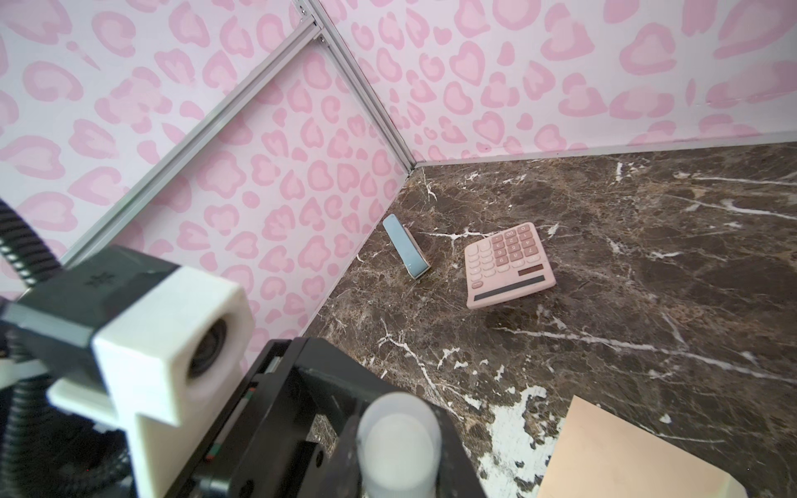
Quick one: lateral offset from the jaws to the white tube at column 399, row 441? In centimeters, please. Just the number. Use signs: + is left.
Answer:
-0.2
